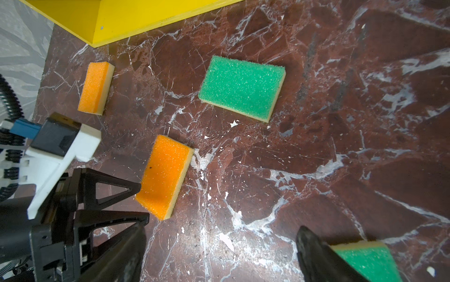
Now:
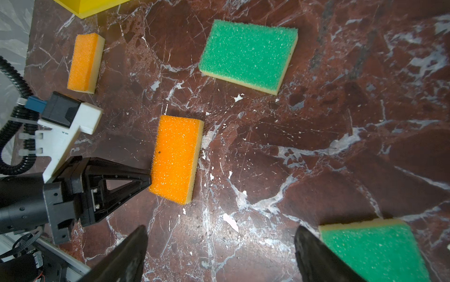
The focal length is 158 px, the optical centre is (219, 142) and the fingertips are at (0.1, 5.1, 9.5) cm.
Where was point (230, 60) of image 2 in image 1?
[226, 91]
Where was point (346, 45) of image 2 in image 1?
[328, 80]
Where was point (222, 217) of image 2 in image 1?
[218, 236]
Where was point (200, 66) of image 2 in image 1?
[199, 95]
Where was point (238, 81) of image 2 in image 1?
[233, 109]
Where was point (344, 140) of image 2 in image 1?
[329, 165]
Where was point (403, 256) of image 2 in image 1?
[385, 278]
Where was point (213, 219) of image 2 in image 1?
[210, 239]
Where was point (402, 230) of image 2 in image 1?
[382, 253]
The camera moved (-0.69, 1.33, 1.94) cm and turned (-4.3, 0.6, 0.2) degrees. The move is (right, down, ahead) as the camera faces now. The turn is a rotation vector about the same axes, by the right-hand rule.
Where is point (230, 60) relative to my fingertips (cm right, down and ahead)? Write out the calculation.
Match in image 1: (226, 91)
Lens distortion: small, but non-square pixels can throw off triangulation
Depth by eye ≈ 21.0 cm
Right of the camera ≈ 1.4 cm
Down from the camera ≈ -10.0 cm
From the fingertips = (right, down, depth) − fingertips = (1.4, -10.0, 21.0) − (0.1, 5.1, 9.5) = (1.3, -15.1, 11.5) cm
Between the fingers? no
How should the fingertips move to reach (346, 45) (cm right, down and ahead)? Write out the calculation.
Match in image 1: (328, 80)
Lens distortion: small
With the camera's turn undone = (328, 80) rotated by (4.3, -0.6, -0.2) degrees = (329, 66)
Shift in y = 66 − 45 = 21 px
Pixels from centre = 66 − 142 = -76 px
Depth = (focal length × move down − pixels from centre × move ahead) / shift = (158 × 1.33 − (-76) × 1.94) / 21 = (210.14 − (-147.44)) / 21 = 357.58 / 21 = 17.0 cm
Right of the camera ≈ 13.7 cm
Down from the camera ≈ -9.7 cm
From the fingertips = (right, down, depth) − fingertips = (13.7, -9.7, 17.0) − (0.1, 5.1, 9.5) = (13.6, -14.8, 7.5) cm
Between the fingers? no
